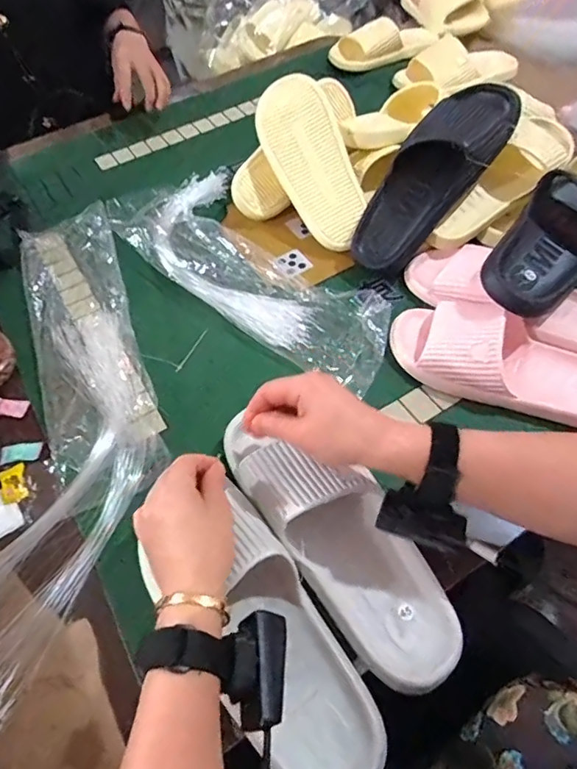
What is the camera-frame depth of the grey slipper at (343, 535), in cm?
45.7
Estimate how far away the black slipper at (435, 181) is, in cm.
63.8
